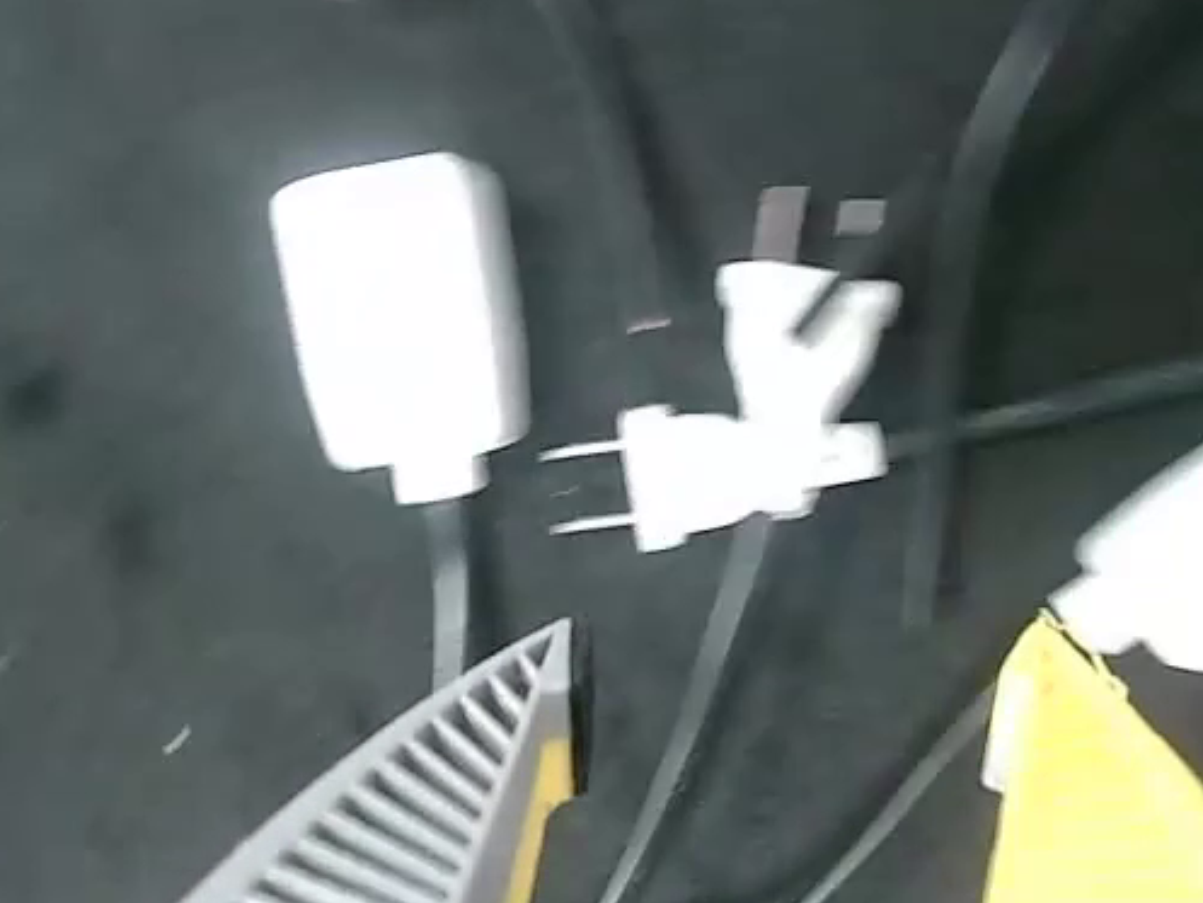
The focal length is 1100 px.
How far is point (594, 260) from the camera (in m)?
0.20
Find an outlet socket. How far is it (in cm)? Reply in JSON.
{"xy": [403, 320], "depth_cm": 18.5}
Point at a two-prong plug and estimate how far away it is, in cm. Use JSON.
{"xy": [715, 466], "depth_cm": 18.5}
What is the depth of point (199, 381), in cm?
21.7
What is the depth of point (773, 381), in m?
0.18
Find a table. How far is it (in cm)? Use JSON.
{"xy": [88, 650], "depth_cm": 22.6}
